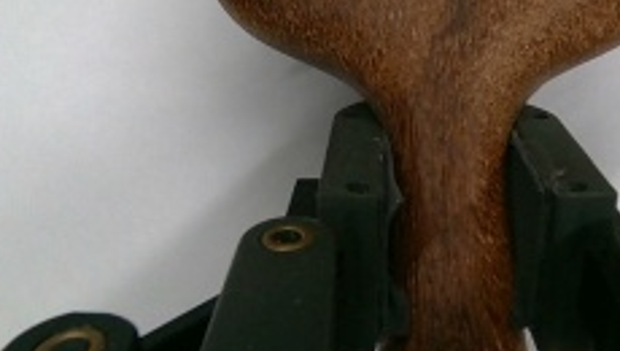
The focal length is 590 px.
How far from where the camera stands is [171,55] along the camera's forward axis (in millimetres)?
142

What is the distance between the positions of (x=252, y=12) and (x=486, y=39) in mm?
35

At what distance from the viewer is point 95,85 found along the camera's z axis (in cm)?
14.1

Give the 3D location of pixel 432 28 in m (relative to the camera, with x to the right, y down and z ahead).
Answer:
(0.018, -0.021, 0.082)

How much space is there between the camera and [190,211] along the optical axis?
132mm

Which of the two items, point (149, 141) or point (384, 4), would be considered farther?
point (149, 141)

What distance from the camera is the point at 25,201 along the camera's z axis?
135 millimetres

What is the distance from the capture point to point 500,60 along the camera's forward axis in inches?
3.20

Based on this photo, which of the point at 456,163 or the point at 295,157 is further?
the point at 295,157

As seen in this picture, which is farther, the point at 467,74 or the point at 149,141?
the point at 149,141

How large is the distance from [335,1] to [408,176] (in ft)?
0.090

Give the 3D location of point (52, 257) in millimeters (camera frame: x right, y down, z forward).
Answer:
(-52, 17, 132)

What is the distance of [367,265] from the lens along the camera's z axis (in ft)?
0.255

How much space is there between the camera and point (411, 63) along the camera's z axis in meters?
0.083

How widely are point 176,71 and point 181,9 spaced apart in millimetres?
16

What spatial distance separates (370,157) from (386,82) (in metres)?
0.011

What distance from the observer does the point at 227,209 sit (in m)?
0.131

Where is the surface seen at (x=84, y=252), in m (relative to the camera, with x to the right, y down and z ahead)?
(-0.046, 0.016, 0.131)

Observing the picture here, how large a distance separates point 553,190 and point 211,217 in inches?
3.13

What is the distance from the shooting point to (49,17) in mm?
146
